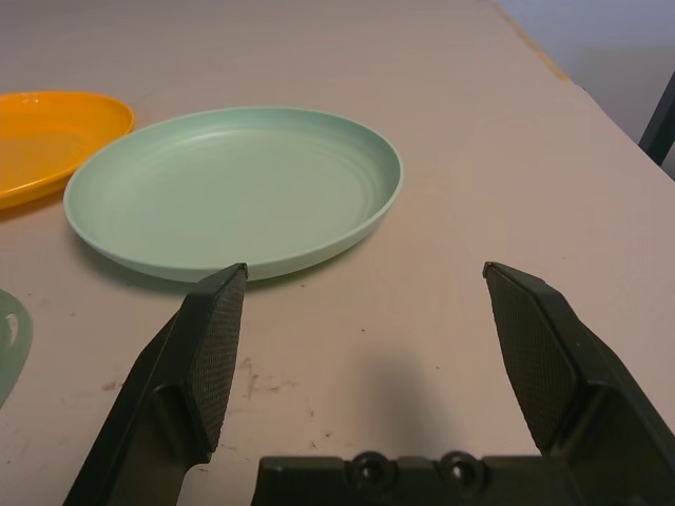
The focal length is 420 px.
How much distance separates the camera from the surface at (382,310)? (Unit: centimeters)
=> roughly 18.3 cm
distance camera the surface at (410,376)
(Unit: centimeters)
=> roughly 15.8 cm
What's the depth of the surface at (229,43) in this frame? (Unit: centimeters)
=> roughly 50.7 cm
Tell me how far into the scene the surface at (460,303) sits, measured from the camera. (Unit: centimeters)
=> roughly 18.4 cm
